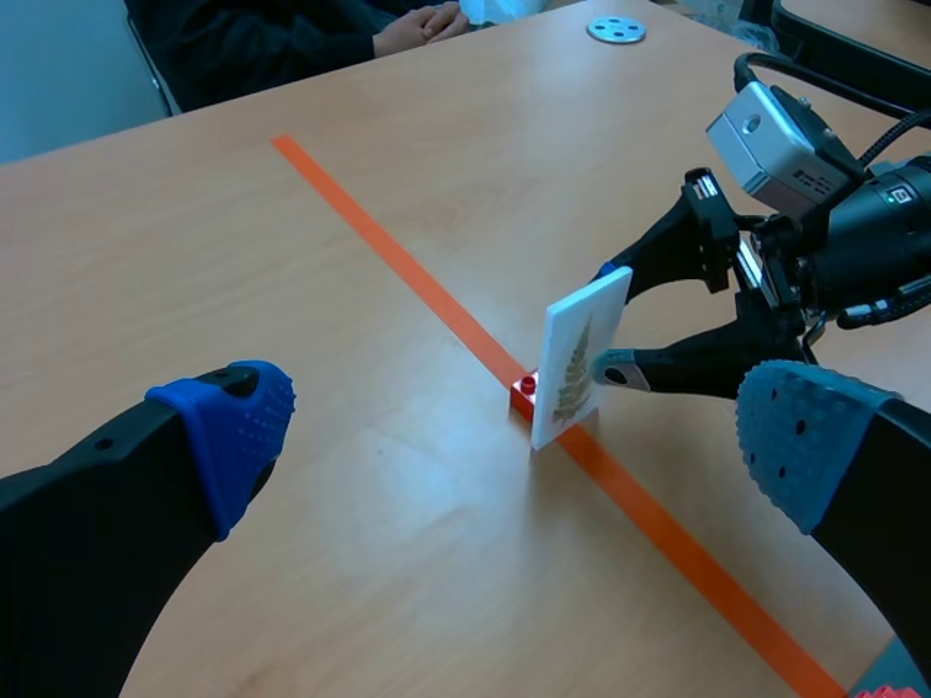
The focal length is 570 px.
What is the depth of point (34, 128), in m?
0.875
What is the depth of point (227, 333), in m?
0.394
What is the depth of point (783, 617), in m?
0.291
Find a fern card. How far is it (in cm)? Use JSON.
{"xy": [584, 320], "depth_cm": 27.8}
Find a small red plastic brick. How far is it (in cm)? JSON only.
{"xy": [518, 407], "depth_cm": 36.0}
